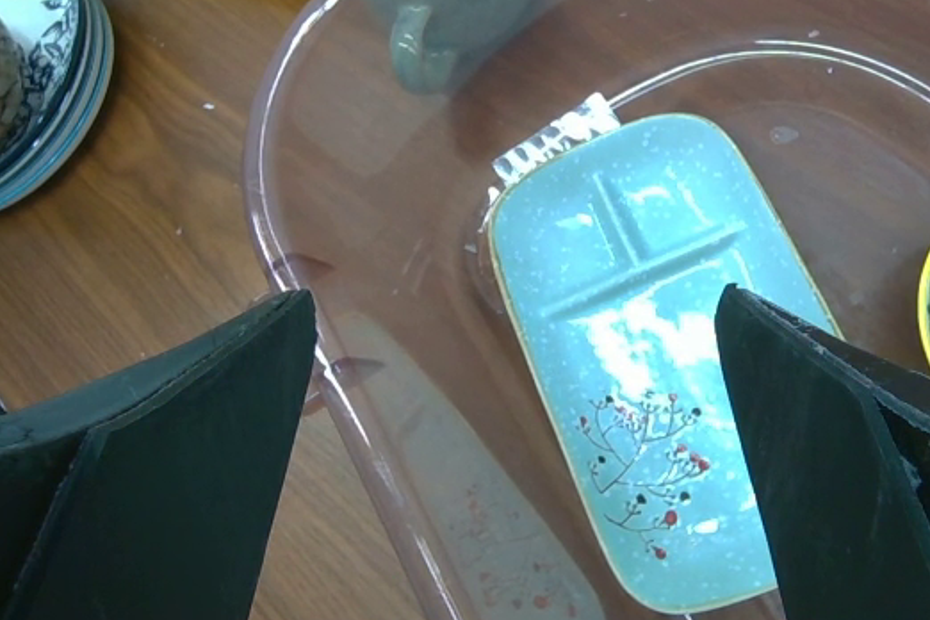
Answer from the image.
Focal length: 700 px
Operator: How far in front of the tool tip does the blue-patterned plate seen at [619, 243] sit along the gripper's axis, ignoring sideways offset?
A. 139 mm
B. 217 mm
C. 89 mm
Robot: A. 139 mm
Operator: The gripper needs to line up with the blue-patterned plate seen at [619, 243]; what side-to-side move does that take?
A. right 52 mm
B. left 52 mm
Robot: A. right 52 mm
